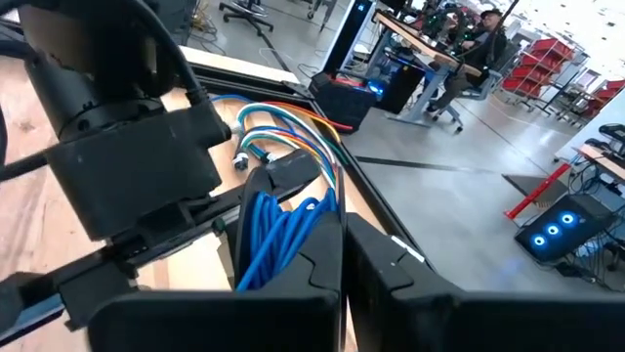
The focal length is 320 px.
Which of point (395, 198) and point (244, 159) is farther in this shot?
point (395, 198)

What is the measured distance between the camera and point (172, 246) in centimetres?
16.2

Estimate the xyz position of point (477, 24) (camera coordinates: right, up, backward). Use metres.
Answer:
(1.618, 1.445, -3.047)

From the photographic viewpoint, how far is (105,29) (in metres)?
0.126

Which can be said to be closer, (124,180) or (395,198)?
(124,180)

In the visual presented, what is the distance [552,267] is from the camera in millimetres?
2228

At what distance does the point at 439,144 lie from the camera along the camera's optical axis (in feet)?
10.476

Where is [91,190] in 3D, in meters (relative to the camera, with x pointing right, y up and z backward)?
(-0.086, -0.007, -0.121)

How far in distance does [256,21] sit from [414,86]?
1.876 meters

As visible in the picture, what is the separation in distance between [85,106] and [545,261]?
275.5cm

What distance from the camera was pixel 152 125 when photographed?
130 mm

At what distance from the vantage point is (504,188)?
2.995 m

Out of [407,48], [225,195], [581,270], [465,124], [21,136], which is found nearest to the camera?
[225,195]

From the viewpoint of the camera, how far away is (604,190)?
2.306 m

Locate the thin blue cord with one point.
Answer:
(281, 233)

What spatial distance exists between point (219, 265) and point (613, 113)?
5.165m

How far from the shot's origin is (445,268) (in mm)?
1747

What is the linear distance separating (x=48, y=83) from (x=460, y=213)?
247.7 centimetres
